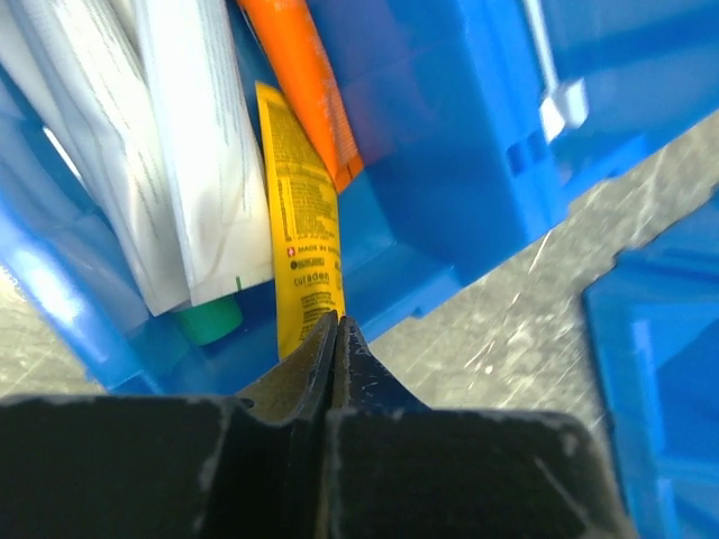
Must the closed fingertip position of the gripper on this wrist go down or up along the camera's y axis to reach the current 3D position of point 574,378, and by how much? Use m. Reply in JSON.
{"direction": "down", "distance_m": 0.072}

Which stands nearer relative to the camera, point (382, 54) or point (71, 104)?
point (71, 104)

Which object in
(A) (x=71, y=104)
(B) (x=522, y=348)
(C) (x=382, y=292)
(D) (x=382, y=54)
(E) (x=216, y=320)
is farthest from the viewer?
(B) (x=522, y=348)

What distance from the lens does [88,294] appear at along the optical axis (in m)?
0.11

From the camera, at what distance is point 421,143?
18.4cm

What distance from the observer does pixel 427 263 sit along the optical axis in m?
0.23

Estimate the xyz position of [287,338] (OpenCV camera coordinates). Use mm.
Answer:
(-28, 27, 177)

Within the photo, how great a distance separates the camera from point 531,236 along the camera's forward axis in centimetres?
16.2

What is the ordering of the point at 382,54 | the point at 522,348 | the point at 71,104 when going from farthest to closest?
the point at 522,348 > the point at 382,54 > the point at 71,104

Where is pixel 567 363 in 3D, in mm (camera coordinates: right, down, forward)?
(173, 75, 361)

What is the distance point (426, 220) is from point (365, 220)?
0.156ft

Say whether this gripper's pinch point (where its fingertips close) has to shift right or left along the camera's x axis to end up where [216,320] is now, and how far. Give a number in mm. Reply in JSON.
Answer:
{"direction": "left", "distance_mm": 59}

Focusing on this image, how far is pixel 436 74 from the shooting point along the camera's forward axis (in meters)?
0.15

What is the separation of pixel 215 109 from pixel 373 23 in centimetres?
7.1

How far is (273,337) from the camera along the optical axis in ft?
0.73

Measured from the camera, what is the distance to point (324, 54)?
203 mm

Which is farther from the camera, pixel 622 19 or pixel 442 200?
pixel 622 19

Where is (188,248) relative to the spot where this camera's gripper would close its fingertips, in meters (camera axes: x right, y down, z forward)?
(-0.059, -0.027, 0.018)

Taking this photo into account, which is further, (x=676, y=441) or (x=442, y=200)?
(x=676, y=441)

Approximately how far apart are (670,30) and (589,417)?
30.5 cm

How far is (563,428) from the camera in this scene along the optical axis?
33mm

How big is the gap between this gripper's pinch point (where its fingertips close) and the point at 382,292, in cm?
7.5

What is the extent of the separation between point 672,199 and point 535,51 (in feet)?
0.68

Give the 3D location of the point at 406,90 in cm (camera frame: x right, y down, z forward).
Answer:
(1.9, -7.2, 17.4)

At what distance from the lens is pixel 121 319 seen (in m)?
0.13

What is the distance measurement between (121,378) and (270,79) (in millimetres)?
160
